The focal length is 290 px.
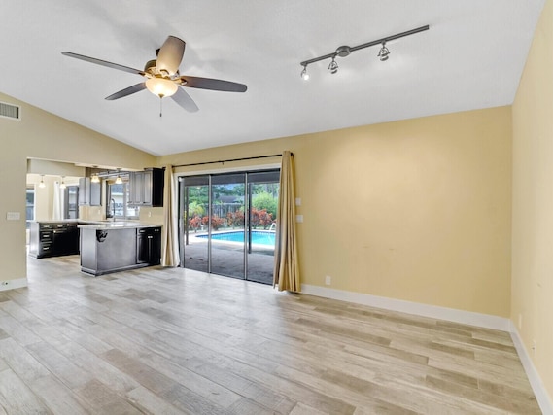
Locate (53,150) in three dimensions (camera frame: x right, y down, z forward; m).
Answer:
(-4.19, -1.08, 5.33)

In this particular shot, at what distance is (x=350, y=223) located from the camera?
14.7ft

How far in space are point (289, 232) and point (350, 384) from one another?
2.76 metres

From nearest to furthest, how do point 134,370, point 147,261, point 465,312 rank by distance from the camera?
point 134,370, point 465,312, point 147,261

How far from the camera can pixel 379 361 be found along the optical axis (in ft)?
9.12

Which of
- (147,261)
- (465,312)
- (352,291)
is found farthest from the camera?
(147,261)

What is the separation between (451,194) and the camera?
380 centimetres

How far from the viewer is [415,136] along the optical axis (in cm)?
402

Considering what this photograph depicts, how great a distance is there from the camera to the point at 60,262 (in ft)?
22.9

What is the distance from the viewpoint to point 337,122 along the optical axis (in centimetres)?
444

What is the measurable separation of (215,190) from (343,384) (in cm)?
472

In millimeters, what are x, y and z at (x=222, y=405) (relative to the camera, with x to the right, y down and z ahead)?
(-393, 1420, 2083)

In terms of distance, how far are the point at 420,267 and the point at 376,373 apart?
6.15ft

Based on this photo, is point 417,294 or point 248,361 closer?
point 248,361

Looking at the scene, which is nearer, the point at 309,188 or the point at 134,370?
the point at 134,370

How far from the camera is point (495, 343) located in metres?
3.20

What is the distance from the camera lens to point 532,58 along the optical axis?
8.66 ft

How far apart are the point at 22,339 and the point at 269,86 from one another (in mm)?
3962

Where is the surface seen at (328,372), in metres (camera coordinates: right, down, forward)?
(0.44, 1.43, 2.55)

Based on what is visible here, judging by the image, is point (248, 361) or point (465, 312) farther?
point (465, 312)

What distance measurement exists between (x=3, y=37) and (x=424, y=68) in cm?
471

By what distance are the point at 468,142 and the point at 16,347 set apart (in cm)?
547

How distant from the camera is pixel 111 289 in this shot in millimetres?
4868
